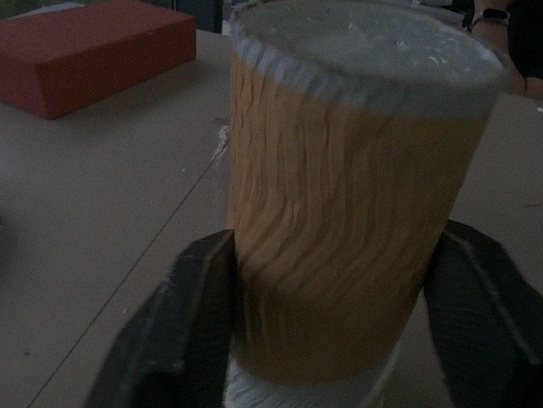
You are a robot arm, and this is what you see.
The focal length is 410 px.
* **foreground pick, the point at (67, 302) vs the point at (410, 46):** the point at (410, 46)
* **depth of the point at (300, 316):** 0.08 meters
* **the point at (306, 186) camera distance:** 0.07 meters
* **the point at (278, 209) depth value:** 0.07 meters
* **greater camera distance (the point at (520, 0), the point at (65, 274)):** the point at (520, 0)
